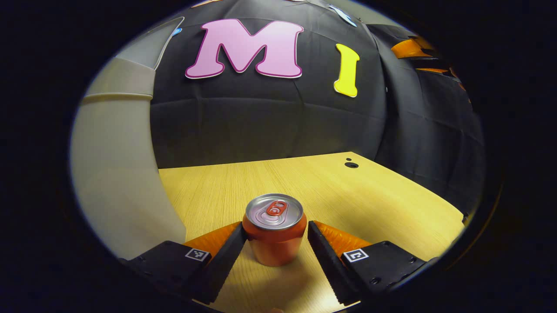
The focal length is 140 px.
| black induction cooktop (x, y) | not in frame |
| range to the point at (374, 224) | 0.22m |
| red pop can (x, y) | (273, 237) |
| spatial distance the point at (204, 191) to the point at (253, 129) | 0.27m |
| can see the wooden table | true |
